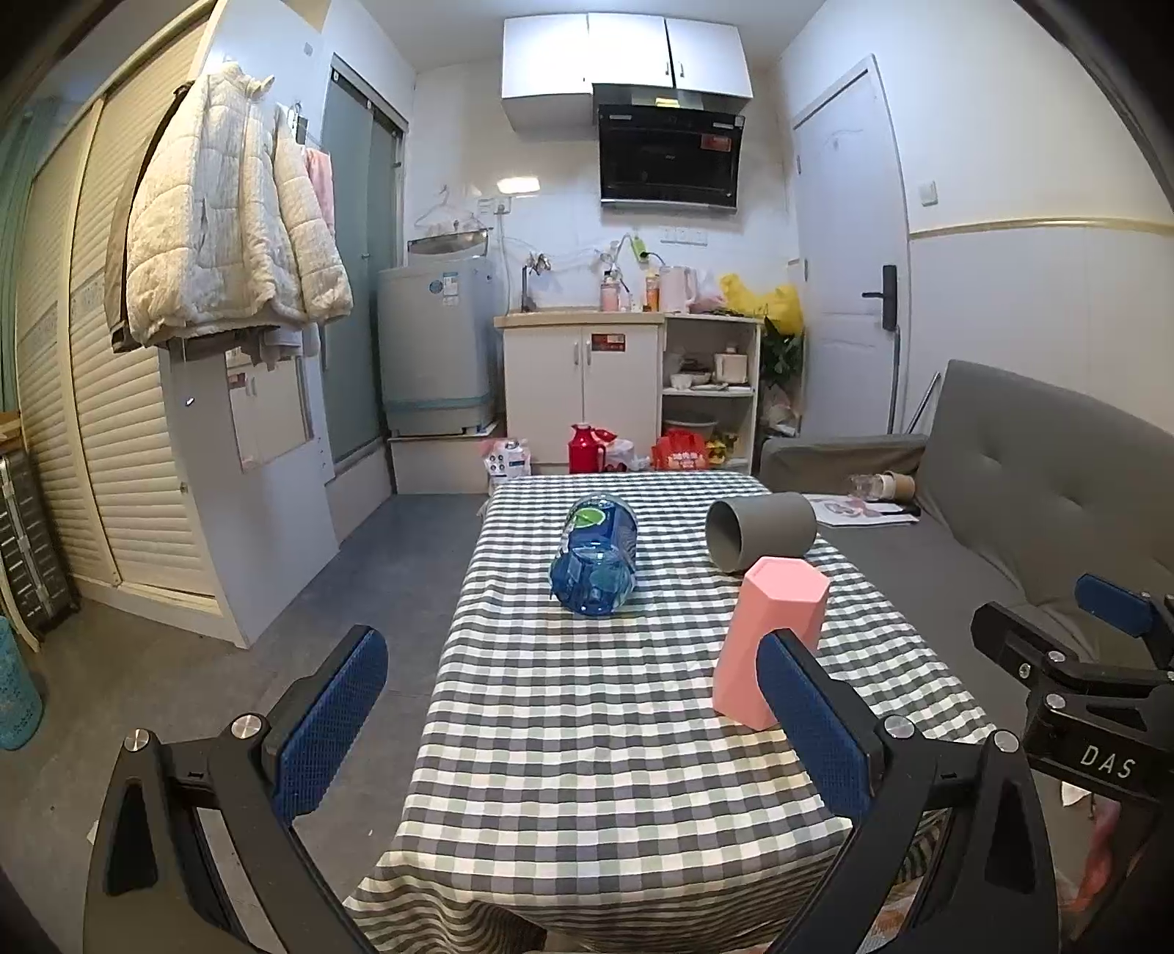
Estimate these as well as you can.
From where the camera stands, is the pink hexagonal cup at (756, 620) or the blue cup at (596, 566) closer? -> pink hexagonal cup
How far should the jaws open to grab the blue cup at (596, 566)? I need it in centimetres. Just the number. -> 6.2
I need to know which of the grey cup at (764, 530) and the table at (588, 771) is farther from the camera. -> grey cup
